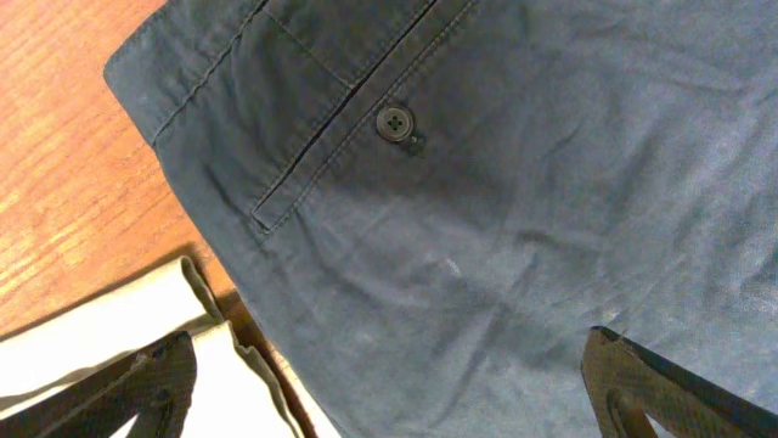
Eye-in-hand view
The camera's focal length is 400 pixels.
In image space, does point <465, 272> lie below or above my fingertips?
Above.

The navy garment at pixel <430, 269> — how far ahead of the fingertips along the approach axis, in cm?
7 centimetres.

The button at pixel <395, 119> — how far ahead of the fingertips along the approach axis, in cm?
9 centimetres.

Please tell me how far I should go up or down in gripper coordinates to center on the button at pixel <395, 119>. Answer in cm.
4 centimetres up.

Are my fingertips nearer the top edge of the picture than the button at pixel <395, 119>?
No.

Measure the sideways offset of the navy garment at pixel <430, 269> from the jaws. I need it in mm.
19 millimetres to the right.

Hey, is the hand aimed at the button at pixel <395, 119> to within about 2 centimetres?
No.

